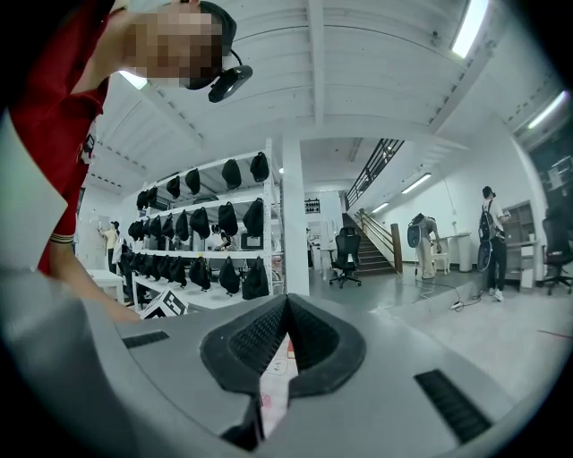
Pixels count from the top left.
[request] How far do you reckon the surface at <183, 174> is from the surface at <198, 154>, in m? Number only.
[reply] 1.27
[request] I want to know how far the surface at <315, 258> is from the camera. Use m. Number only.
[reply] 3.84
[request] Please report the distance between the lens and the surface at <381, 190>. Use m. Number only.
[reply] 4.00
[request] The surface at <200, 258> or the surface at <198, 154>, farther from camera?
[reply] surface at <198, 154>
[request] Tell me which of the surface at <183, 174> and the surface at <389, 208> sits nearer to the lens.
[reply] surface at <183, 174>
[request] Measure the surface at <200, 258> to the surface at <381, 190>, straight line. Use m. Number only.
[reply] 5.16
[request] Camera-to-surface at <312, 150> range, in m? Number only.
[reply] 5.09
